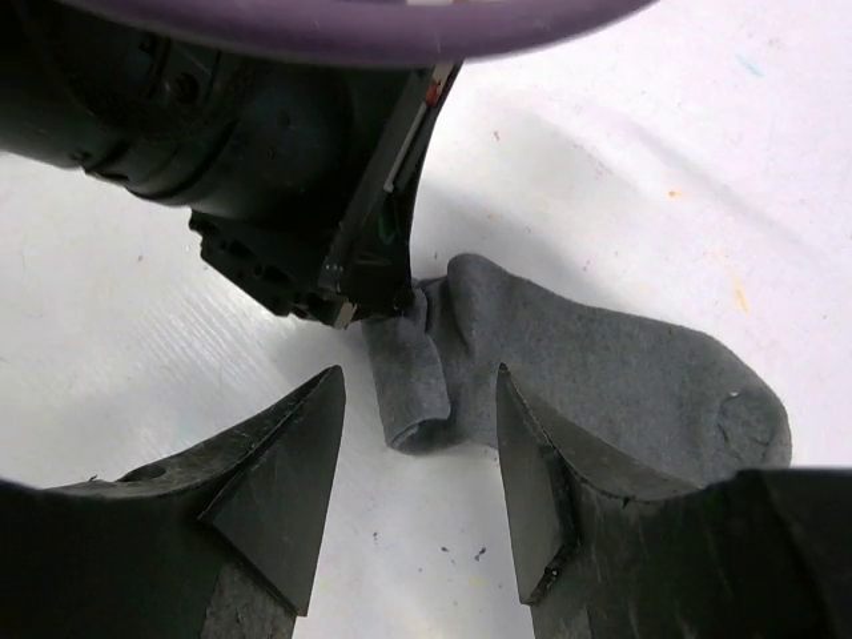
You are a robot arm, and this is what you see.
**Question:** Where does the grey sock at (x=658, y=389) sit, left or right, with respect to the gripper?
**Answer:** right

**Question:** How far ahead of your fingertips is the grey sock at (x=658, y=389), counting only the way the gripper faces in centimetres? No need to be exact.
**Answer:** 6

